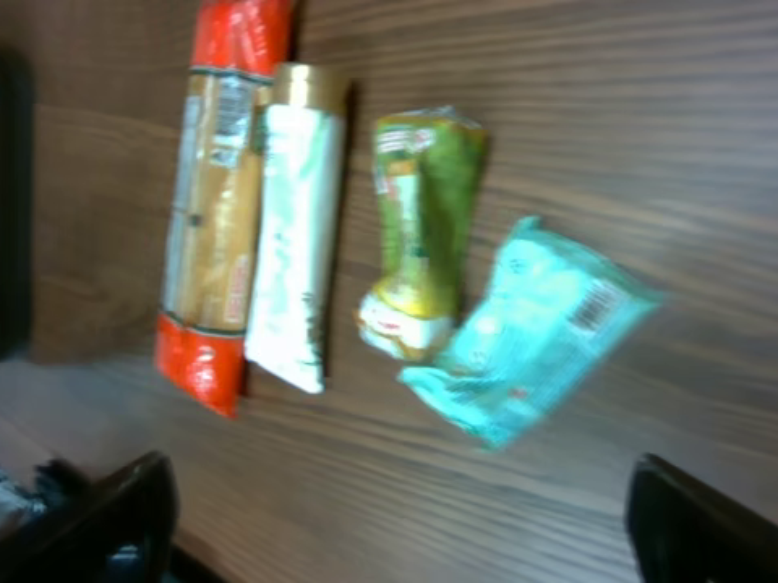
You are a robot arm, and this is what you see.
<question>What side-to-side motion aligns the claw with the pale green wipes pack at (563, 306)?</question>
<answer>Approximately 8.3 centimetres right.</answer>
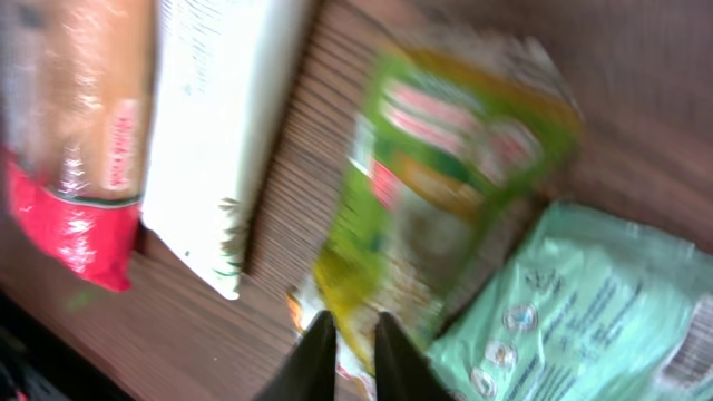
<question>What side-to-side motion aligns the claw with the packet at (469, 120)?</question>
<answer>Approximately 2.8 centimetres right.</answer>
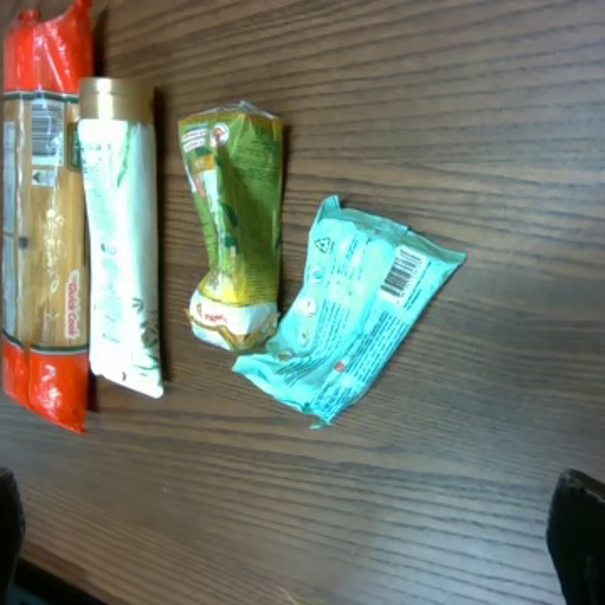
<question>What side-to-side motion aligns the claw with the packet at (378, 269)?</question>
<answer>Approximately 5.0 centimetres right.</answer>
